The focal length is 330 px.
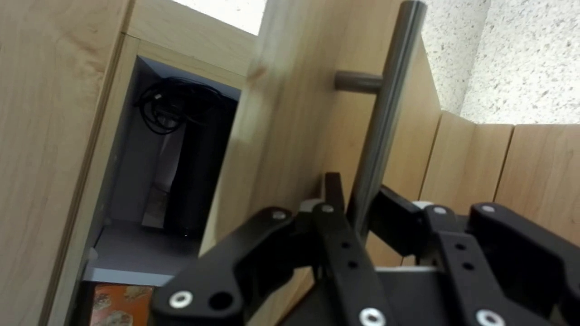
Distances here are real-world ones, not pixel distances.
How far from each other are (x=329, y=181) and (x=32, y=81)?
0.30 meters

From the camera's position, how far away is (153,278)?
42.5 centimetres

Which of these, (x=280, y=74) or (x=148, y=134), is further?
(x=148, y=134)

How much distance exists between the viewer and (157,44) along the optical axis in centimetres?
35.3

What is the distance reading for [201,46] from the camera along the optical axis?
0.36 m

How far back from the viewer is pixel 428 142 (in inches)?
19.12

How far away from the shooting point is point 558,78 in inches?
28.96

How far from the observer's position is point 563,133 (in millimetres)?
419

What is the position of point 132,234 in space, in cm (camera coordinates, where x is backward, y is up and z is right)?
(-54.1, -11.6, -25.9)

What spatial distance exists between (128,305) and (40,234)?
157mm

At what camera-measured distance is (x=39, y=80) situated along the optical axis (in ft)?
1.00

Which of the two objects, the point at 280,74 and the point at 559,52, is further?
the point at 559,52

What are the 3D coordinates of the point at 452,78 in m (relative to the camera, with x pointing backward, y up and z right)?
(-0.914, 0.236, 0.442)

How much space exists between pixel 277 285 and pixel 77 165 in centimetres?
29.4

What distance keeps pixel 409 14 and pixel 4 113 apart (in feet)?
1.13

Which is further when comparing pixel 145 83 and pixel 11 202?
pixel 145 83

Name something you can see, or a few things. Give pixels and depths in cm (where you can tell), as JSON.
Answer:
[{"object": "cabinet door", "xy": [299, 122]}, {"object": "handle", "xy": [384, 116], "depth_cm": 13.8}]

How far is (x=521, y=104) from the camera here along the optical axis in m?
0.80
